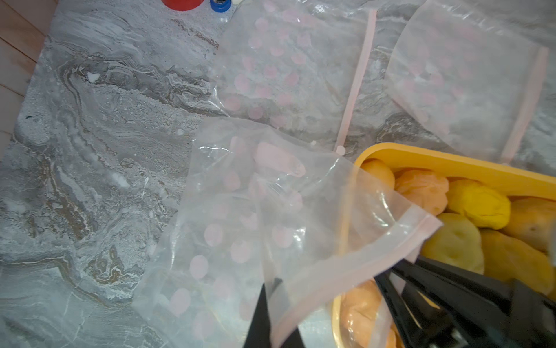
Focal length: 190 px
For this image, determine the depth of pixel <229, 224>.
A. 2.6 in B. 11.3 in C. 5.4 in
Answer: B
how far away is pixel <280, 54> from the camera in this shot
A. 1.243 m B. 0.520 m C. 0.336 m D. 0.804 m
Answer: C
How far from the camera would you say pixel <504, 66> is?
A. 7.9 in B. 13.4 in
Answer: B
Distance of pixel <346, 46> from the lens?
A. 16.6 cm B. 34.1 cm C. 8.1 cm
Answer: B
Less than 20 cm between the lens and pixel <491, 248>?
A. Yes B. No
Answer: B
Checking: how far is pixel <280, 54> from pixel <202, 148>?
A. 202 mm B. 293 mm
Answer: A
